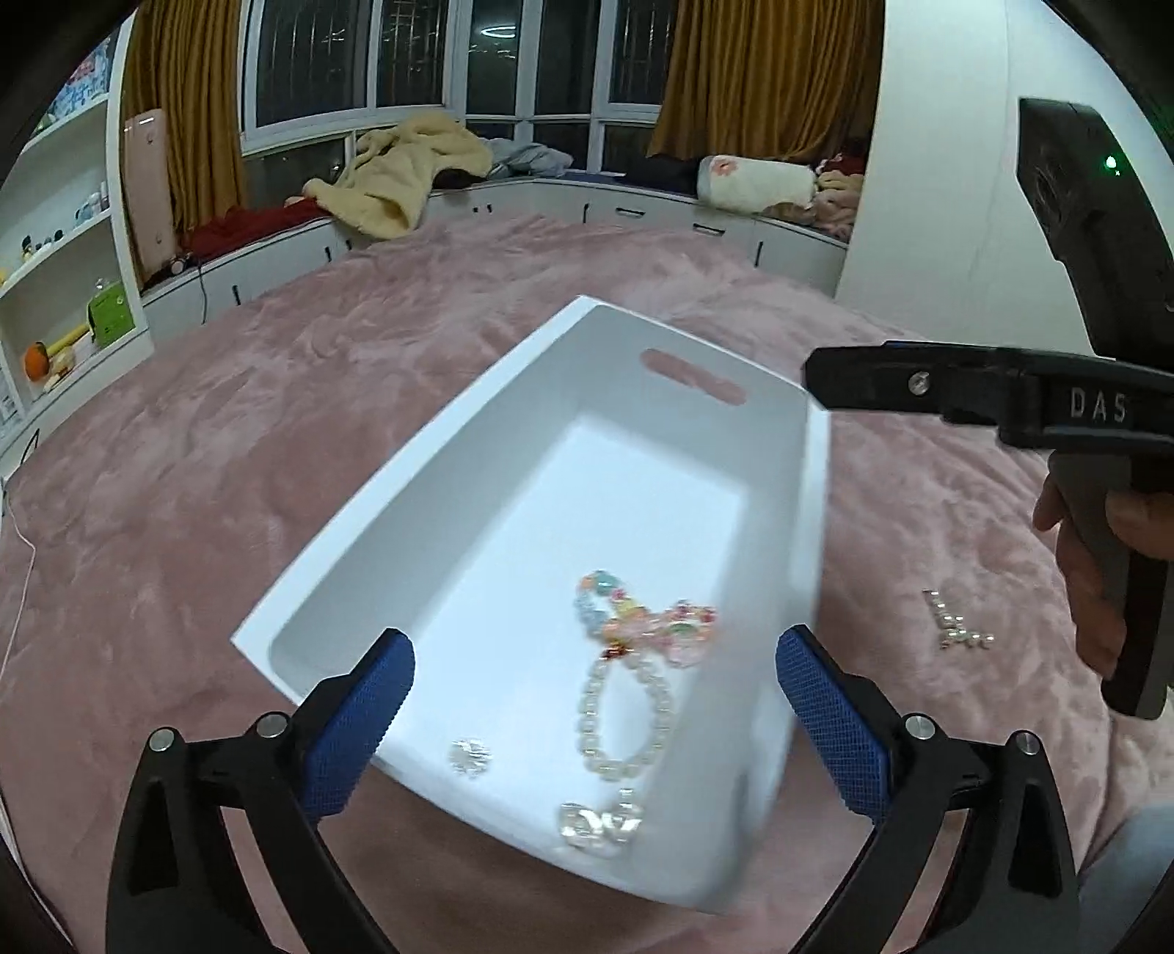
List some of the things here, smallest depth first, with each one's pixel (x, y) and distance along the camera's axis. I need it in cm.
silver hair clip: [607, 833]; 17.5 cm
silver hair clip: [469, 758]; 19.3 cm
pearl bracelet: [657, 687]; 23.1 cm
pearl hair clip: [952, 630]; 25.5 cm
white plastic bin: [673, 464]; 34.3 cm
red cloth: [843, 163]; 115.9 cm
yellow blanket: [383, 194]; 117.6 cm
white rolled blanket: [740, 185]; 128.3 cm

